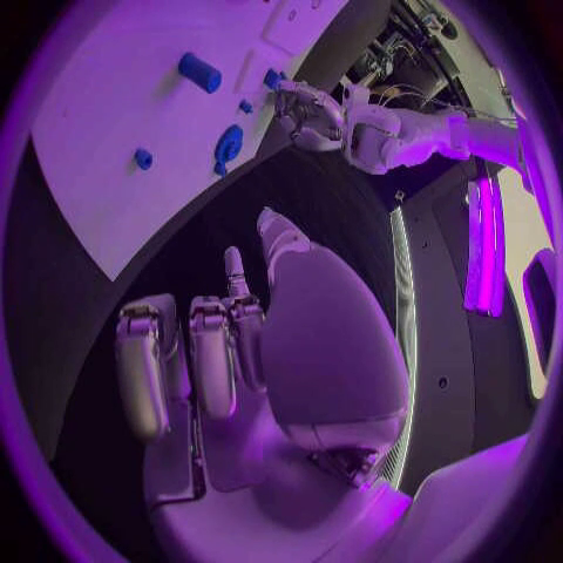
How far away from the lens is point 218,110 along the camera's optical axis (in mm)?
156

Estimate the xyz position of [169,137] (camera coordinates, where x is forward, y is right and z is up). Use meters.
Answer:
(0.120, -0.115, 0.123)

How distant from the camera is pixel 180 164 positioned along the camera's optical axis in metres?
0.168

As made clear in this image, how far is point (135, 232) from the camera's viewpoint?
6.40 inches

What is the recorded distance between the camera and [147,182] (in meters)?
0.132

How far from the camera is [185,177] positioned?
0.653 ft

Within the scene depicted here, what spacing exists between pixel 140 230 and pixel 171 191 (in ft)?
0.210

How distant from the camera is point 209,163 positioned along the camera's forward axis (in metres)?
0.229

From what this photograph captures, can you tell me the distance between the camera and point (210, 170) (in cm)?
24.9

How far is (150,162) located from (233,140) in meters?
0.164

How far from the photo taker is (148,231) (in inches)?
7.51

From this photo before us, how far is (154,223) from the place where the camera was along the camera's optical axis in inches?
7.64

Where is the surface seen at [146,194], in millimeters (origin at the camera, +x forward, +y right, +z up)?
(141, -157, 84)

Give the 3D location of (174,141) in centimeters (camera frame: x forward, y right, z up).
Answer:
(12.9, -11.5, 12.6)

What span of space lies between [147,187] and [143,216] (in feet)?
0.131
